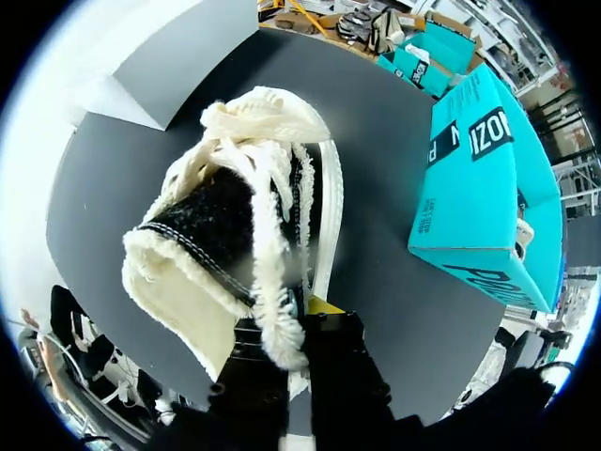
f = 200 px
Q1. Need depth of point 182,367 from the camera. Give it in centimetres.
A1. It's 19.3 cm away.

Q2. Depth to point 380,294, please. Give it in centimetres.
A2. Point 380,294 sits about 22.5 cm away.

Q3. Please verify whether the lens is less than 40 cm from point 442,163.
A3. yes

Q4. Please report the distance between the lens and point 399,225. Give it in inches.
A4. Around 9.2 in.

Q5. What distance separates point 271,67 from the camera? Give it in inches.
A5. That's 9.6 in.

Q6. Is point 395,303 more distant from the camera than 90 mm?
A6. yes

